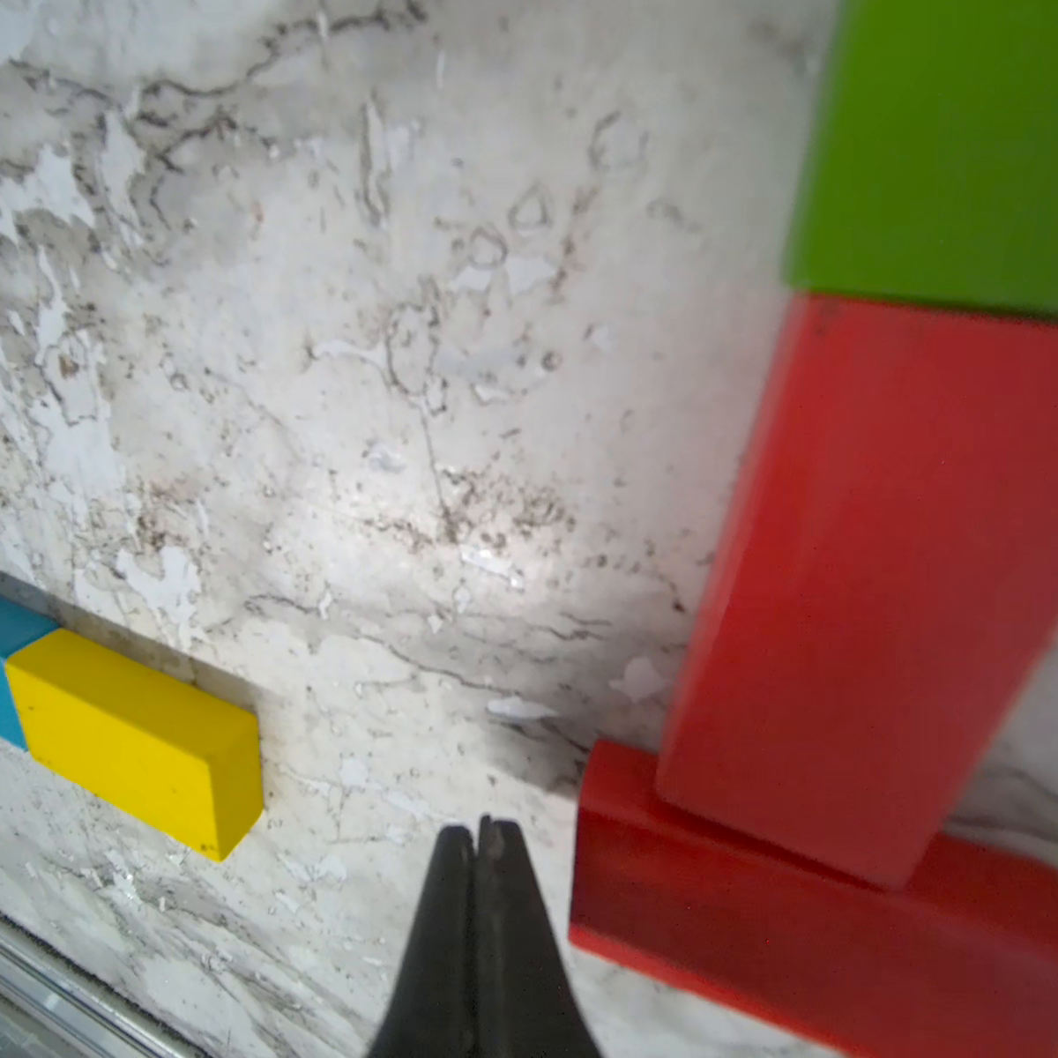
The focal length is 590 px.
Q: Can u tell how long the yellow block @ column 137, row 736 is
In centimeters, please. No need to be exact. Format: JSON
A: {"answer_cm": 7}
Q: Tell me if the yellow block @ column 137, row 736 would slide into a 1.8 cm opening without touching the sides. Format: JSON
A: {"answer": false}
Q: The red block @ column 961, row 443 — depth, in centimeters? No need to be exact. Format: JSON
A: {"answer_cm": 5}
